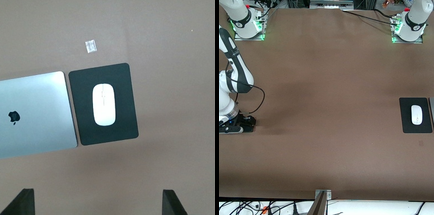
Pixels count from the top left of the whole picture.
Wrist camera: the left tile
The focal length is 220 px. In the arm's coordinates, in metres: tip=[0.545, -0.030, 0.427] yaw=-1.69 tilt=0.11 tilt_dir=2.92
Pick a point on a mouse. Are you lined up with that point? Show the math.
Mouse: pixel (104, 104)
Spot straight below the gripper: (110, 105)
Error right in the picture ≈ -0.013 m
Error up in the picture ≈ 0.002 m
Picture right, in the arm's axes = (cos(yaw), sin(yaw)) = (cos(-1.69), sin(-1.69)) = (-0.119, -0.993)
Picture up, in the arm's axes = (-sin(yaw), cos(yaw)) = (0.993, -0.119)
Move = error right * picture right + error up * picture up = -0.013 * (-0.119, -0.993) + 0.002 * (0.993, -0.119) = (0.004, 0.013) m
Goal = tip + move = (0.545, -0.030) + (0.004, 0.013) = (0.549, -0.017) m
Distance to move = sqrt(0.004^2 + 0.013^2) = 0.014 m
Lined up (within 0.02 m)? 0.014 < 0.02, so yes
